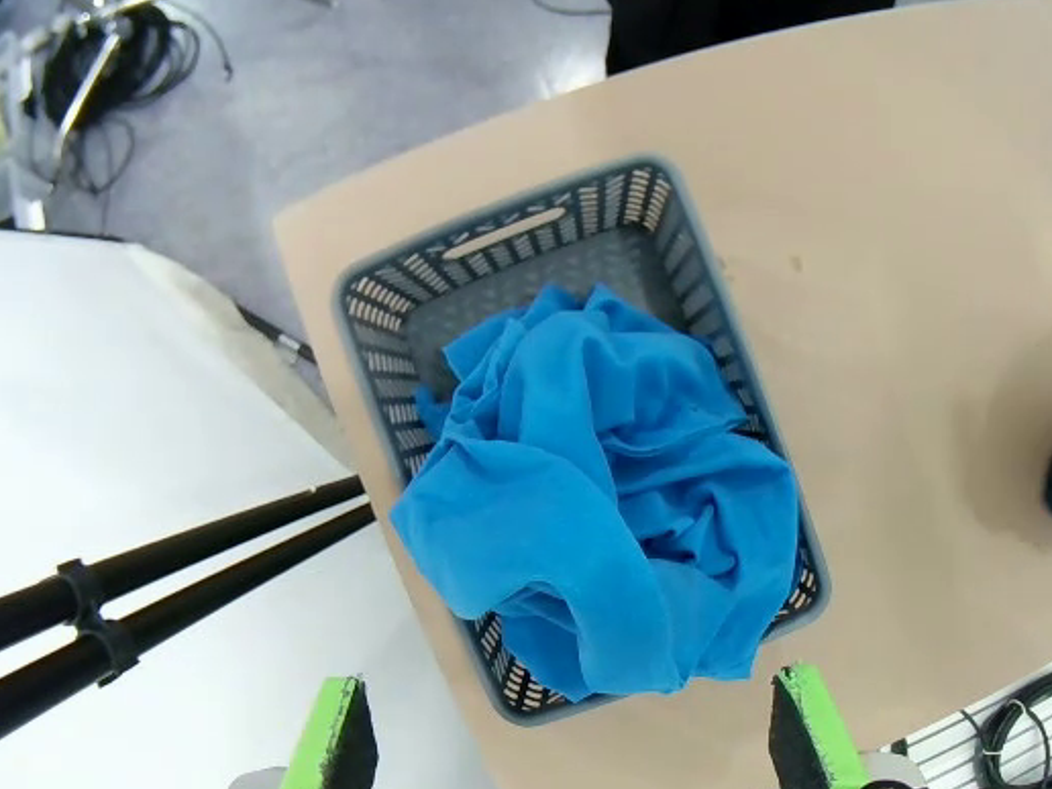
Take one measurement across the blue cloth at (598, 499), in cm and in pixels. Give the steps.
Actual size: about 22.3 cm
Edges: (446, 412), (780, 604)
Size in pixels = sqrt((780 - 446)^2 + (604 - 412)^2) = 385 px
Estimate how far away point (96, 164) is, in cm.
131.9
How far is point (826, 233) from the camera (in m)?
0.535
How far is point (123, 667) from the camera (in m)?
0.333
